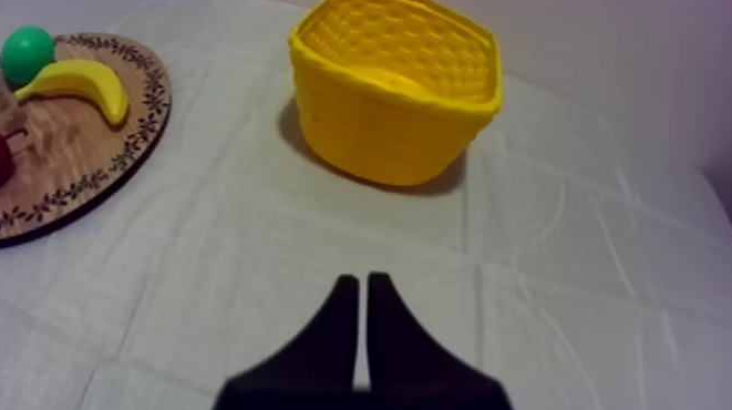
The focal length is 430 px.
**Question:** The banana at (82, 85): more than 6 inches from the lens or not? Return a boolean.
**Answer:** true

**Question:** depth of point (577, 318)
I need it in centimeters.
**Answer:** about 33.2 centimeters

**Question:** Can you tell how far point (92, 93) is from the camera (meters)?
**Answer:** about 0.333 meters

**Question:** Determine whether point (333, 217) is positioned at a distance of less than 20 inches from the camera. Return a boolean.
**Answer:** true

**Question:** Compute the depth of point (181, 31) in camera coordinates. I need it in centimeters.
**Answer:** about 46.8 centimeters

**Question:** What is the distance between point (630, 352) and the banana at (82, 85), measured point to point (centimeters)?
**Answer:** about 56.6 centimeters

